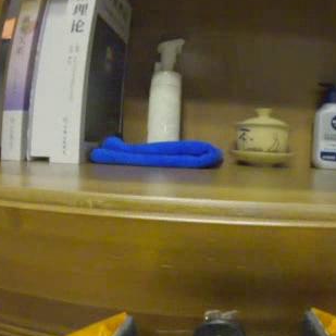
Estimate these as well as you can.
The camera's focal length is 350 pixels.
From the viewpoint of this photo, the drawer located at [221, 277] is 15 cm away.
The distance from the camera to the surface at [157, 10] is 51 cm.
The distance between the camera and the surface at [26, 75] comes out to 37 cm.
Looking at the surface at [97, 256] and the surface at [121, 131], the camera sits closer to the surface at [97, 256].
